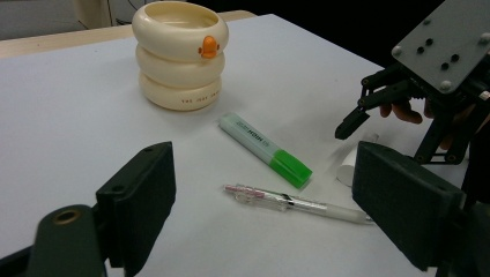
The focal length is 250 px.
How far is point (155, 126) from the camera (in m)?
0.281
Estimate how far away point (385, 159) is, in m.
0.080
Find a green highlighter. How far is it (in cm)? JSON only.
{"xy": [281, 161], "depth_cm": 25.9}
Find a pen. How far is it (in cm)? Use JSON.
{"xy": [251, 195], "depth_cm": 23.0}
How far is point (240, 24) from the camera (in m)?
0.563
